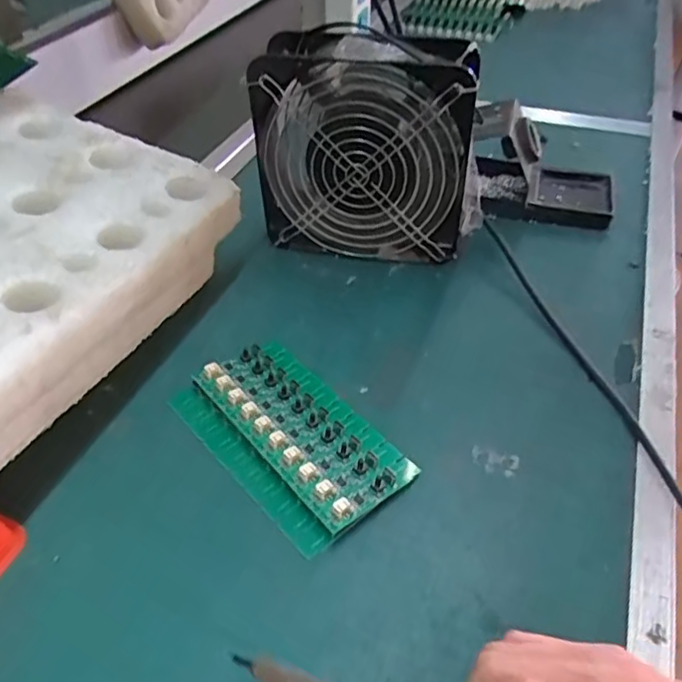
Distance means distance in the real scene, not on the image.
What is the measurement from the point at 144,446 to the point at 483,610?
20.4cm

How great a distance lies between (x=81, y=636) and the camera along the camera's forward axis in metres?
0.275

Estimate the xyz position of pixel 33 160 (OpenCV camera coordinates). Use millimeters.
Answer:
(-202, -119, 396)

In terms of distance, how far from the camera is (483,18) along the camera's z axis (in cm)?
85.1

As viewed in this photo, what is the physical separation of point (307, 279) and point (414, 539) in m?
0.221

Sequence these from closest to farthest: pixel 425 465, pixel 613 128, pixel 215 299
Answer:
1. pixel 425 465
2. pixel 215 299
3. pixel 613 128

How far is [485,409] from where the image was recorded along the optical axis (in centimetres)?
36.6

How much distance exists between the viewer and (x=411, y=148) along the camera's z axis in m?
0.401

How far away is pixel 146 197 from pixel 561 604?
1.088 ft

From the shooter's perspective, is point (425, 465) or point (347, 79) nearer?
point (425, 465)

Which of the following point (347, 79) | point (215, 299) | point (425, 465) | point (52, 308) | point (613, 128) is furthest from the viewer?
point (613, 128)

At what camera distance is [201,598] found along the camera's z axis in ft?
0.929

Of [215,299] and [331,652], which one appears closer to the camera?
[331,652]

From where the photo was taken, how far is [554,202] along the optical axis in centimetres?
51.1

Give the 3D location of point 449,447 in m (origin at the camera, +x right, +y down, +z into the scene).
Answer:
(0.063, 0.062, 0.348)

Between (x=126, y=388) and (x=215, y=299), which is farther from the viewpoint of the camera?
(x=215, y=299)

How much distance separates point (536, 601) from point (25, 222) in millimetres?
339

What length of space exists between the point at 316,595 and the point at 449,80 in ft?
0.986

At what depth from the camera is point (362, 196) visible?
0.434 metres

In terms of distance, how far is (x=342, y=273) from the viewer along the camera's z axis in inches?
18.14

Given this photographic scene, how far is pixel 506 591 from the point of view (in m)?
0.285

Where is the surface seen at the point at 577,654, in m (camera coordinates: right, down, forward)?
(0.087, 0.115, 0.220)

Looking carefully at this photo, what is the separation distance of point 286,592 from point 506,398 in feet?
0.578
